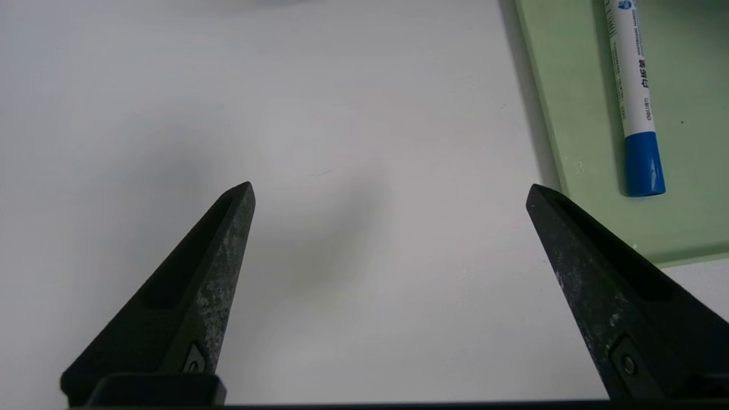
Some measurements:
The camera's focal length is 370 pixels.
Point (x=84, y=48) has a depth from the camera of 0.276 metres.
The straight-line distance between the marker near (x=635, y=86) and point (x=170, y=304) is 0.273 metres.
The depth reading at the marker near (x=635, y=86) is 0.224 metres.
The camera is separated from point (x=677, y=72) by 0.239 metres.
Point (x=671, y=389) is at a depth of 0.066 metres.
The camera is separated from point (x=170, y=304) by 0.075 metres.
